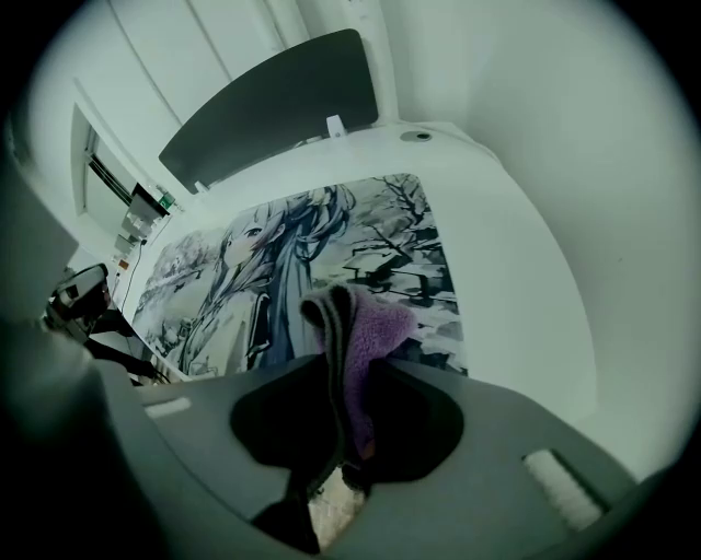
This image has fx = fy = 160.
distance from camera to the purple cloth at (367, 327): 9.2 centimetres.
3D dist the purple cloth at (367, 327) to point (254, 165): 61.9 centimetres.
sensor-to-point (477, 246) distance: 13.7 centimetres.
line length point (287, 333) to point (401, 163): 28.8 centimetres.
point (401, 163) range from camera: 23.3 centimetres.
